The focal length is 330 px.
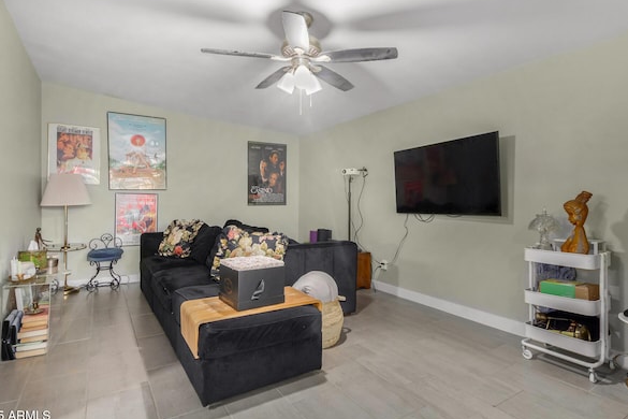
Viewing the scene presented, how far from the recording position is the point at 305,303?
2.26 metres

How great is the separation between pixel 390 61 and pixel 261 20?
1211 millimetres

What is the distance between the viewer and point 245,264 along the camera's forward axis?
2.14m

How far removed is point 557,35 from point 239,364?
3.16 meters

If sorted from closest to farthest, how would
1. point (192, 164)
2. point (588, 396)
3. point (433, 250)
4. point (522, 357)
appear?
point (588, 396)
point (522, 357)
point (433, 250)
point (192, 164)

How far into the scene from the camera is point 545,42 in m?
2.51

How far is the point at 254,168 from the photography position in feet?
18.7

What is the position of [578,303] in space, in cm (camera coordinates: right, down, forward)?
(182, 65, 228)

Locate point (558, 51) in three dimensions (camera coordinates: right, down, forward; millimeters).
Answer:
(1952, -1262, 2614)

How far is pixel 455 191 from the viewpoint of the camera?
10.7ft

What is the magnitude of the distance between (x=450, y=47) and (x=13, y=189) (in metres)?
3.89

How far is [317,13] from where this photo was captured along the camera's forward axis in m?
2.31

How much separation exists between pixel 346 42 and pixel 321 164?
290cm

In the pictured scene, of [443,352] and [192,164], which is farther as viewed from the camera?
[192,164]

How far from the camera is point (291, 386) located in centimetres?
213

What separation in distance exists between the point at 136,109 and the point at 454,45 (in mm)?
4225

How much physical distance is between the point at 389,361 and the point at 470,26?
2497 mm

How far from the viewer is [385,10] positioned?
2.24 m

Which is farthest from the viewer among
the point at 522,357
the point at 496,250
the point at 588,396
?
the point at 496,250

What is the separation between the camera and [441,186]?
3.42 m

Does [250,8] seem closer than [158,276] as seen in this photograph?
Yes

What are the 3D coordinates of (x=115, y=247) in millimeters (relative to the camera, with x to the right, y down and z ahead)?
(-2725, 523, 4595)

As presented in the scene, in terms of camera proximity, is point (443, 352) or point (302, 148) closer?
point (443, 352)
